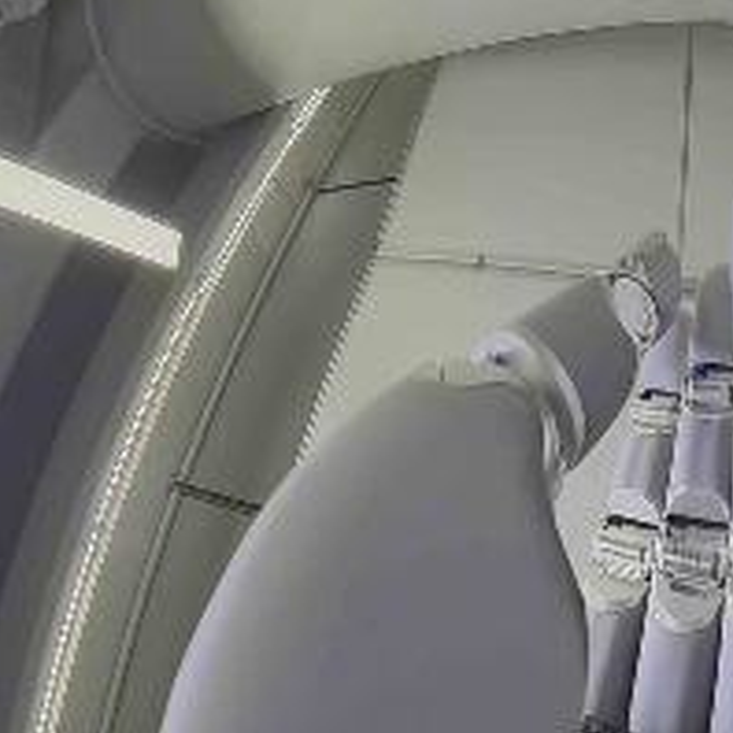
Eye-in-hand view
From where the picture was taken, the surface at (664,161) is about 1.32 m away.
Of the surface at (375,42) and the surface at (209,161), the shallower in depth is the surface at (375,42).
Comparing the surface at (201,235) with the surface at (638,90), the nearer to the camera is the surface at (638,90).
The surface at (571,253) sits 1.36 m from the camera.
